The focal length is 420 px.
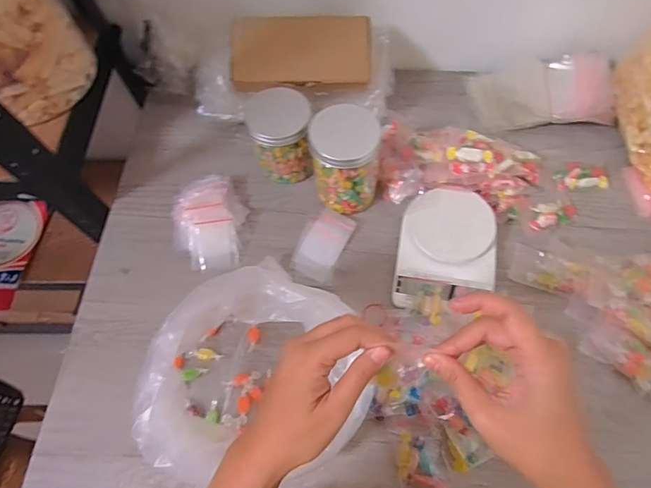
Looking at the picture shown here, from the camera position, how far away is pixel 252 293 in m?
0.442

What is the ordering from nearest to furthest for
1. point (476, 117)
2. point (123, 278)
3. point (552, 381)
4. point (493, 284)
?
point (552, 381), point (493, 284), point (123, 278), point (476, 117)

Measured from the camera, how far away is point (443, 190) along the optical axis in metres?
0.576

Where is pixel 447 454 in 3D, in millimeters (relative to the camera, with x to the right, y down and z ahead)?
(139, 239, 455)

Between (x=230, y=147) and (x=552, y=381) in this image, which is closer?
(x=552, y=381)

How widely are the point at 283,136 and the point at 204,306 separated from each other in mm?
272

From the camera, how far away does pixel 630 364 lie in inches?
18.78

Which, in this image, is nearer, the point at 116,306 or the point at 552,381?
the point at 552,381

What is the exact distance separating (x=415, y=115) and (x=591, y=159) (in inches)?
11.25

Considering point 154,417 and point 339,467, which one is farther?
point 339,467

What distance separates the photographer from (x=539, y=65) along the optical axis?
0.687 m

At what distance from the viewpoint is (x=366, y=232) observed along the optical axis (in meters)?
0.598

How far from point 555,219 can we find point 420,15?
452 mm

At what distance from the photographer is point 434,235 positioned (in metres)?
0.562

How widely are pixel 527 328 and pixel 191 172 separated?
58.3 cm

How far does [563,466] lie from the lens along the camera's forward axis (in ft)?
0.708

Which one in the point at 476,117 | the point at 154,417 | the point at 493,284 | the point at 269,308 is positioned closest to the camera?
the point at 154,417

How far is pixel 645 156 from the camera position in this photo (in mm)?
583

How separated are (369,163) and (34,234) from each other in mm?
835

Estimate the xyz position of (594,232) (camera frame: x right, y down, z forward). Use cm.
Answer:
(39.5, -1.7, 58.6)

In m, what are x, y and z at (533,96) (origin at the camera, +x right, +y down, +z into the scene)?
(0.338, -0.237, 0.665)

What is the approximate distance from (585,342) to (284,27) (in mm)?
583

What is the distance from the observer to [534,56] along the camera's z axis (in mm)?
697
